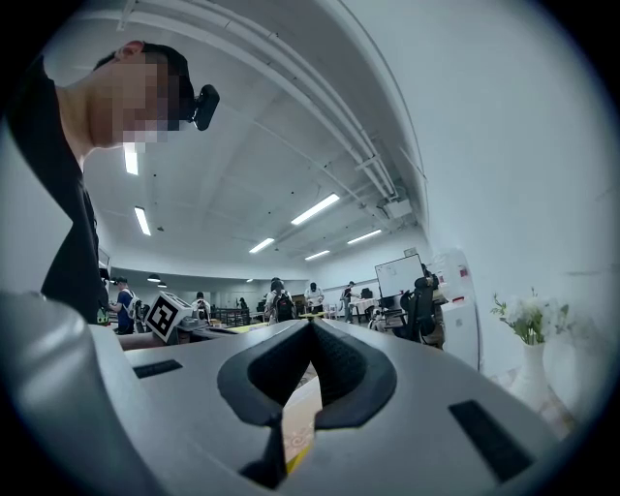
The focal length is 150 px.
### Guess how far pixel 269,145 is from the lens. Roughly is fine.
Close to 232 cm.

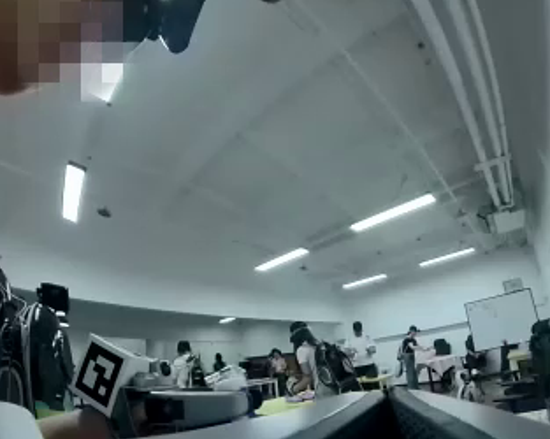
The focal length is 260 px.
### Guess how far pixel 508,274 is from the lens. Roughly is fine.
Close to 391 cm.

